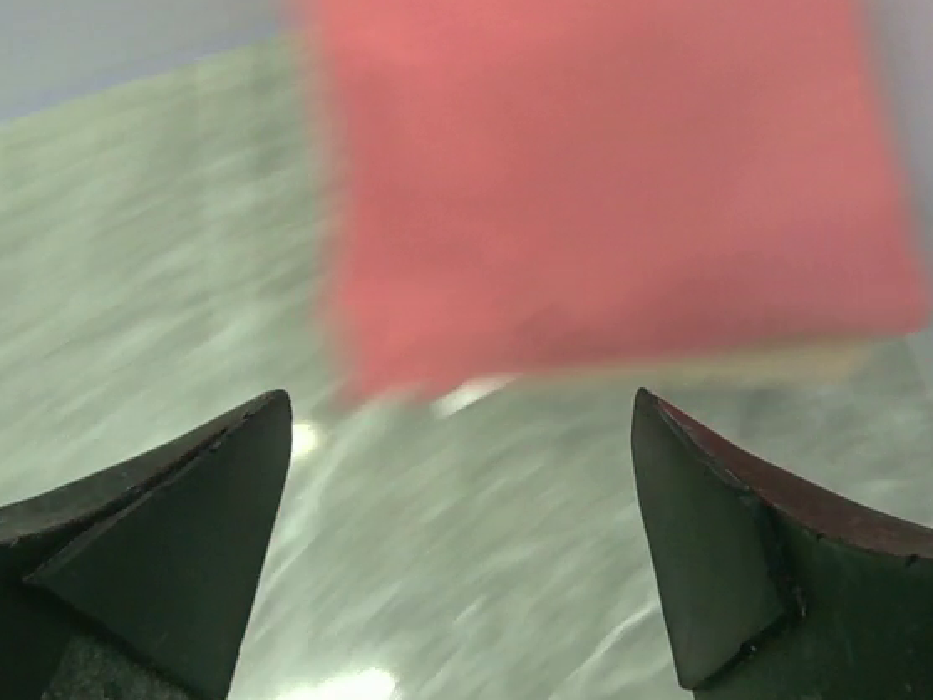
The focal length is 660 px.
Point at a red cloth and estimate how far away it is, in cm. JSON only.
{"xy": [612, 146], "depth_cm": 30.9}
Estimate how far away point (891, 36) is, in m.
0.352
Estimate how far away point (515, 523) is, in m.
0.362
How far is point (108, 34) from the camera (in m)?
0.332
